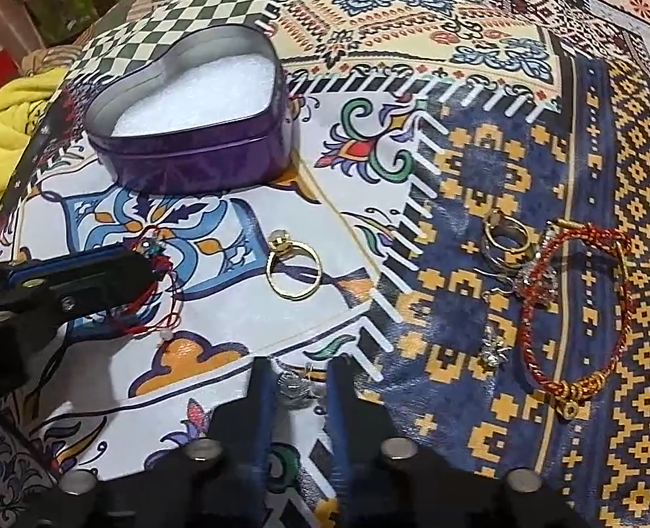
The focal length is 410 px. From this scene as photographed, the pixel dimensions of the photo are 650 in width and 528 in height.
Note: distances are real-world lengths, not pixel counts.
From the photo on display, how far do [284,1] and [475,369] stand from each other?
0.24m

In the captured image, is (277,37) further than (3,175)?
No

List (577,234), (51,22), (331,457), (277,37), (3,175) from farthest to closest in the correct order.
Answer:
(51,22) > (3,175) > (277,37) > (577,234) > (331,457)

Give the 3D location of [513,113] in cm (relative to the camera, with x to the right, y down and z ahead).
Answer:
(8.5, -6.7, 16.0)

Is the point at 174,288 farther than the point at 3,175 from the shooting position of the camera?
No

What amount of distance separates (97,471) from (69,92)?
0.26 metres

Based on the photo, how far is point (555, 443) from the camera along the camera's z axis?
0.10 metres

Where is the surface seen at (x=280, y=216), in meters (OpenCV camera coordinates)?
(-0.017, -0.019, 0.157)

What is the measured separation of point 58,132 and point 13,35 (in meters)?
1.70

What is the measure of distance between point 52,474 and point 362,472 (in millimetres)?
105

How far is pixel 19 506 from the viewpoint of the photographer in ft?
0.31

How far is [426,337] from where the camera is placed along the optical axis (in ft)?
0.41

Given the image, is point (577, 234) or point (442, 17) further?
point (442, 17)

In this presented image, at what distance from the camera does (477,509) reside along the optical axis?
62 mm

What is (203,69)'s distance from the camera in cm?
18.7

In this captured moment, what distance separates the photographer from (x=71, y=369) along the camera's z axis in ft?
0.40

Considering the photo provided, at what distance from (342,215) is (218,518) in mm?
119

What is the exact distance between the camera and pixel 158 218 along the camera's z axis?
0.16 m

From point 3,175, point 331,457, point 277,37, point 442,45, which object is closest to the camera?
point 331,457

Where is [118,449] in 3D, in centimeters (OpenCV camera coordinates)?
(-6.3, 5.8, 10.5)

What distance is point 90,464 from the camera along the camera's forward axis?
0.10 m

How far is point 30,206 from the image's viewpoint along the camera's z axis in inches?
6.78

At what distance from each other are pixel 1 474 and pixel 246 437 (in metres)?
0.11
